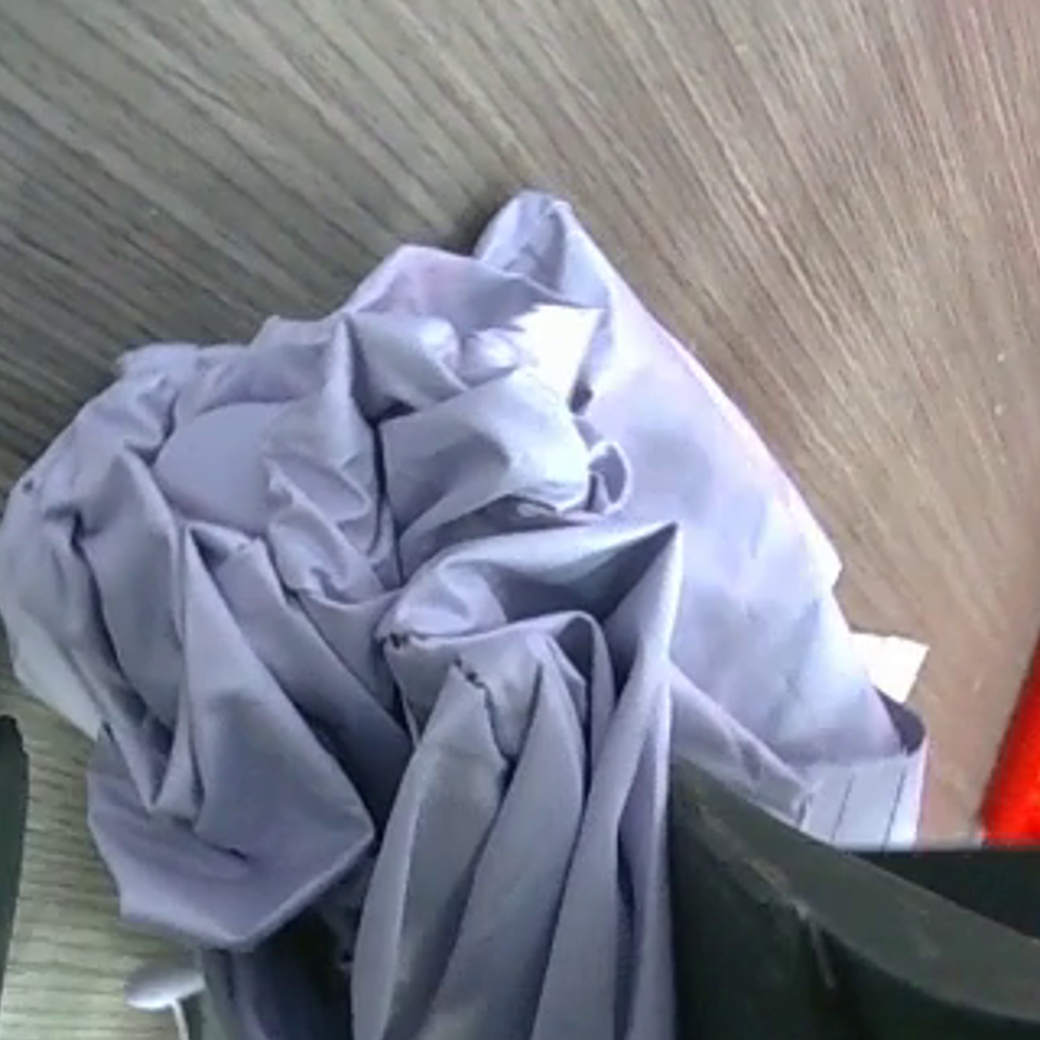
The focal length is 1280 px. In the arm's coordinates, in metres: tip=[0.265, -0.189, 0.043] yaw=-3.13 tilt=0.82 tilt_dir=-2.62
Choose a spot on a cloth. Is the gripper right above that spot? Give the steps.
Cloth: at (391, 583)
Where the gripper would land: (306, 761)
Error right in the picture ≈ 0.005 m
Error up in the picture ≈ 0.024 m
Picture right, in the arm's axes = (cos(yaw), sin(yaw)) = (cos(-3.13), sin(-3.13)) = (-1.000, -0.012)
Picture up, in the arm's axes = (-sin(yaw), cos(yaw)) = (0.012, -1.000)
Move = error right * picture right + error up * picture up = 0.005 * (-1.000, -0.012) + 0.024 * (0.012, -1.000) = (-0.005, -0.024) m
Goal = tip + move = (0.265, -0.189) + (-0.005, -0.024) = (0.260, -0.213) m
Length of the move = sqrt((-0.005)^2 + (-0.024)^2) = 0.025 m
Lined up (within 0.02 m)? 0.025 >= 0.02, so no
